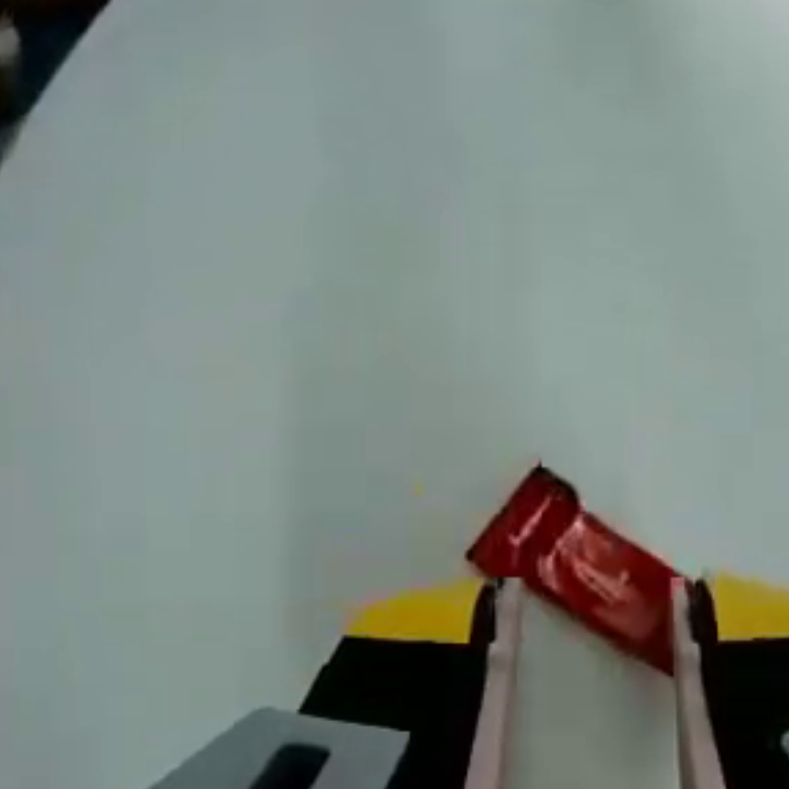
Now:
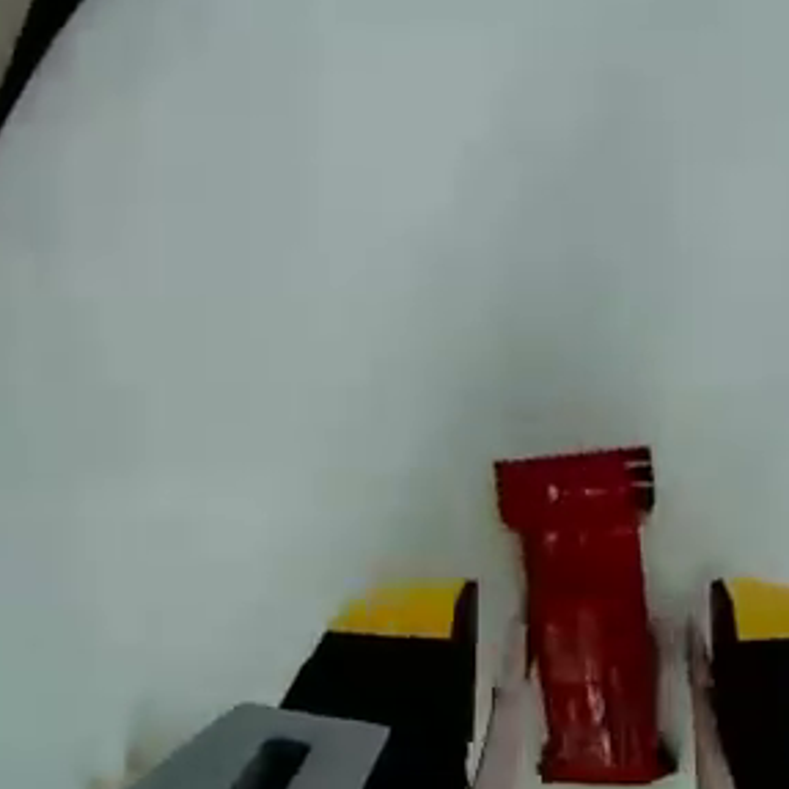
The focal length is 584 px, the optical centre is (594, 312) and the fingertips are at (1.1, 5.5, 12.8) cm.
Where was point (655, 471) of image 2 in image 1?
[560, 480]
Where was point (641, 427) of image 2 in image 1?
[531, 457]
